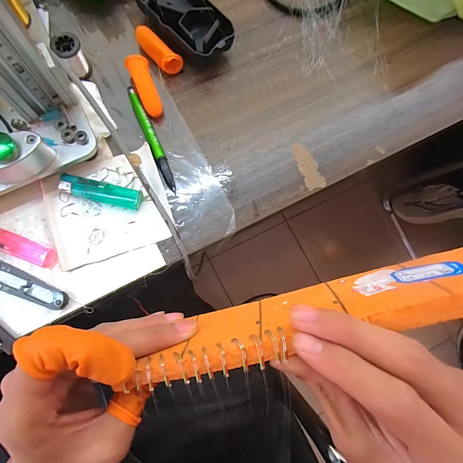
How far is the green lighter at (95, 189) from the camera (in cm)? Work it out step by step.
Endpoints: (59, 181), (142, 202)
Physical size ~ 8.2 cm
Apparent size = sqrt((142 - 59)**2 + (202 - 181)**2) = 86 px
Focal length ~ 280 px
Distance from the camera = focal length * physical size / apparent size = 280 * 8.2 / 86 = 26.7 cm
